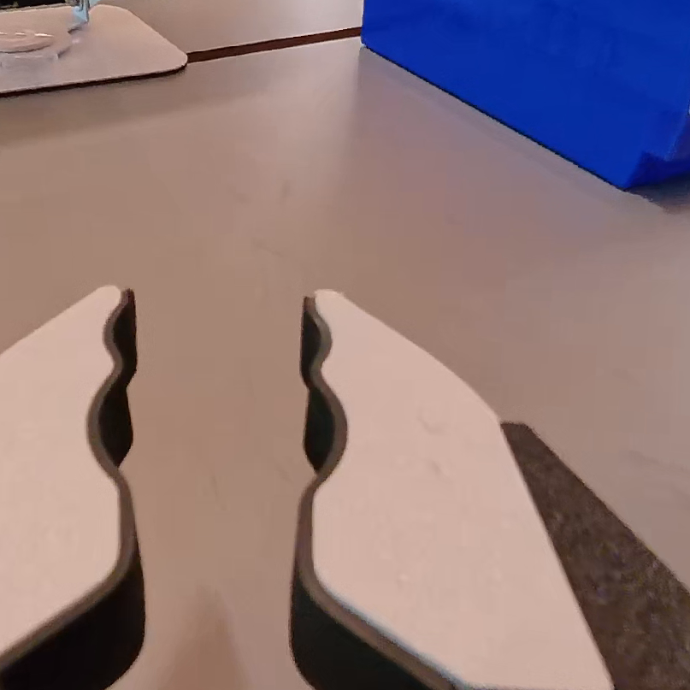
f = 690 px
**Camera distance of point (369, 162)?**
0.412 m

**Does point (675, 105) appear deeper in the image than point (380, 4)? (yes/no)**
no

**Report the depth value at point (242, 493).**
0.216 m

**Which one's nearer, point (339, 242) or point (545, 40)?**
point (339, 242)

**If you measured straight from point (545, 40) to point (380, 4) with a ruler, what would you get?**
0.164 m

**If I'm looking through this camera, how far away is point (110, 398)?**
0.092 m

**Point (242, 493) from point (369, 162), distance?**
0.252 m

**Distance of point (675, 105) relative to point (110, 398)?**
0.366 m

